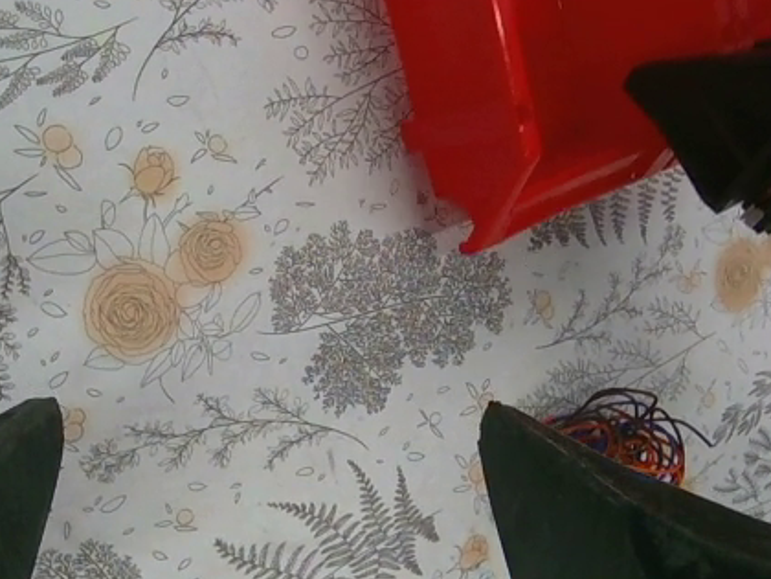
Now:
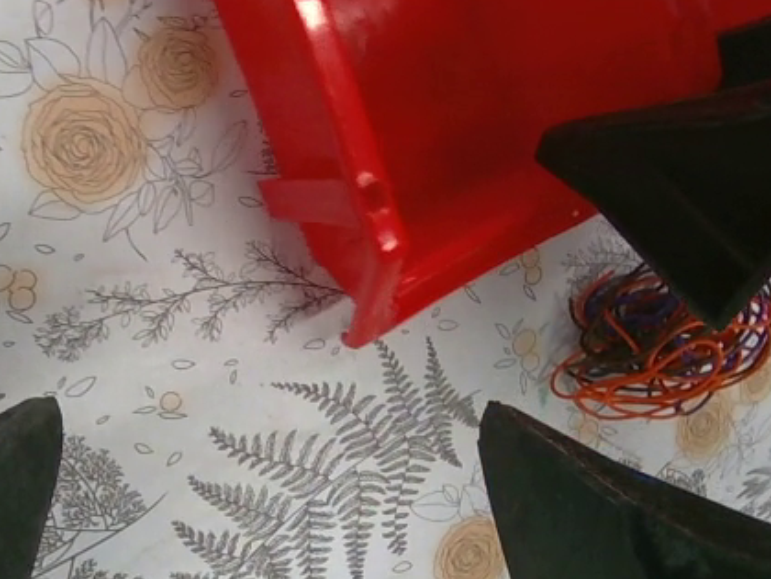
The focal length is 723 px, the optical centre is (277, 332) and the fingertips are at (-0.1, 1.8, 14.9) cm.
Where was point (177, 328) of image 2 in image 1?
[194, 457]
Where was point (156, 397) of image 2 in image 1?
[174, 513]
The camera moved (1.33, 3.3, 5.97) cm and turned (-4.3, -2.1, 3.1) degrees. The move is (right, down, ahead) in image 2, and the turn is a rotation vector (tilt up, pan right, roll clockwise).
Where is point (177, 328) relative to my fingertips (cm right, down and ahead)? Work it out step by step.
Same point in image 1: (194, 457)
Lens distortion: small
Without the rotation = (194, 457) rotated by (4.3, 2.1, -3.1) degrees = (227, 405)
Parallax in y = 405 - 328 = 77 px
Pixels from centre = 405 - 332 = 73 px
Depth = (focal length * move down - pixels from centre * move ahead) / parallax = (723 * 3.3 - 73 * 5.97) / 77 = (2385.9 - 435.81) / 77 = 1950.09 / 77 = 25.3 cm
Right of the camera = (x - centre x) * depth / focal length = (177 - 277) * 25.3 / 723 = -3.5 cm
Down from the camera = (y - centre y) * depth / focal length = (328 - 332) * 25.3 / 723 = -0.1 cm
Offset = (right, down, depth) - fingertips = (-3.5, -0.1, 25.3) - (-0.1, 1.8, 14.9) = (-3.4, -1.9, 10.4) cm
Between the fingers? no
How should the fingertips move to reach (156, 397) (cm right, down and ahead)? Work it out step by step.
Same point in image 1: (174, 513)
Lens distortion: small
Without the rotation = (174, 513) rotated by (4.3, 2.1, -3.1) degrees = (211, 460)
Parallax in y = 460 - 397 = 63 px
Pixels from centre = 460 - 332 = 128 px
Depth = (focal length * move down - pixels from centre * move ahead) / parallax = (723 * 3.3 - 128 * 5.97) / 63 = (2385.9 - 764.16) / 63 = 1621.74 / 63 = 25.7 cm
Right of the camera = (x - centre x) * depth / focal length = (156 - 277) * 25.7 / 723 = -4.3 cm
Down from the camera = (y - centre y) * depth / focal length = (397 - 332) * 25.7 / 723 = 2.3 cm
Offset = (right, down, depth) - fingertips = (-4.3, 2.3, 25.7) - (-0.1, 1.8, 14.9) = (-4.2, 0.5, 10.8) cm
Between the fingers? no
